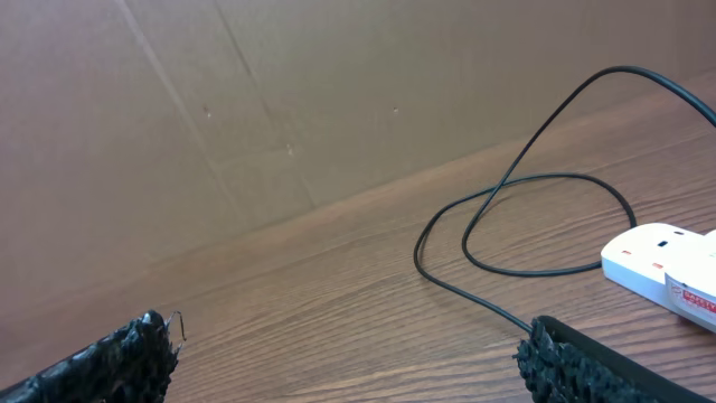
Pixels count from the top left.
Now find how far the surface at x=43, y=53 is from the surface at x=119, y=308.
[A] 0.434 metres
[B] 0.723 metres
A
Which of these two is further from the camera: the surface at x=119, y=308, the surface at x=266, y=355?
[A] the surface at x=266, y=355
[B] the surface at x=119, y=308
B
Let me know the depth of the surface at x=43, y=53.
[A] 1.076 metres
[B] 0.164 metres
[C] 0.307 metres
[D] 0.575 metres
D
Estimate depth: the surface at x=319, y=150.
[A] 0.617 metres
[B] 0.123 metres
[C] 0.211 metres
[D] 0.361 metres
A
